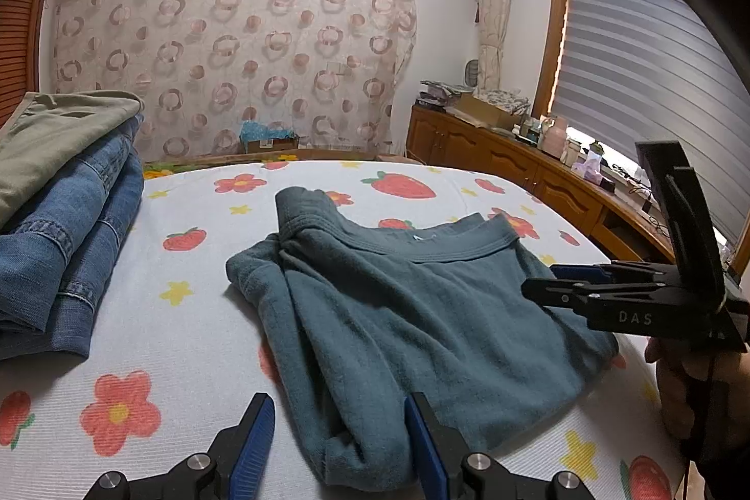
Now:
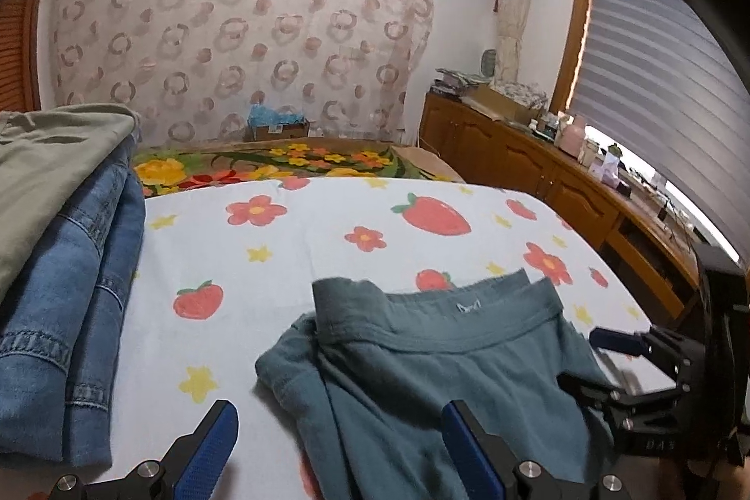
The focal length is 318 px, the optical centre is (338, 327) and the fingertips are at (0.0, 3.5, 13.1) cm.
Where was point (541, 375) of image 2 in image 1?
[501, 286]
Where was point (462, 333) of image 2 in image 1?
[417, 252]
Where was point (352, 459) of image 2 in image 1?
[304, 320]
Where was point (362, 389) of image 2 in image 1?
[316, 270]
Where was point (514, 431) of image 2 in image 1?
[472, 318]
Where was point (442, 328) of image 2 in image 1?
[398, 246]
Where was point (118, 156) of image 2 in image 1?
[125, 130]
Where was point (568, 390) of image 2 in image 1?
[532, 298]
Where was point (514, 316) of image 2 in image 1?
[470, 244]
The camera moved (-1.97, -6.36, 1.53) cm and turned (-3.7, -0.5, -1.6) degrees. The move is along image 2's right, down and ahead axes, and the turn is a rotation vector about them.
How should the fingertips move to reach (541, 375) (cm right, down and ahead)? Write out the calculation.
In image 1: (501, 286)
Lens distortion: too large to triangulate
Depth by eye: about 16.0 cm
Right of the camera: about 12.1 cm
Down from the camera: about 2.9 cm
From the fingertips = (right, down, depth) - fingertips = (12.1, 2.9, 16.0) - (0.0, 3.5, 13.1) = (12.1, -0.6, 2.9) cm
If I closed now, would that point be between the fingertips? no
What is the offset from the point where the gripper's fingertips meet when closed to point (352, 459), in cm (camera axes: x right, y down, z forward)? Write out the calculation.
In image 1: (304, 320)
Lens distortion: small
Without the rotation = (304, 320) rotated by (3.7, 0.5, 1.6) degrees = (307, 299)
Shift in y = 299 - 459 = -160 px
Pixels from centre = 299 - 327 = -28 px
Depth = (focal length * move down - pixels from centre * move ahead) / shift = (318 * (-6.36) - (-28) * 1.53) / (-160) = (-2022.48 - (-42.84)) / (-160) = -1979.64 / (-160) = 12.4 cm
Right of the camera: about 0.6 cm
Down from the camera: about 5.5 cm
From the fingertips = (right, down, depth) - fingertips = (0.6, 5.5, 12.4) - (0.0, 3.5, 13.1) = (0.6, 2.0, -0.7) cm
If I closed now, would that point be between the fingertips? maybe
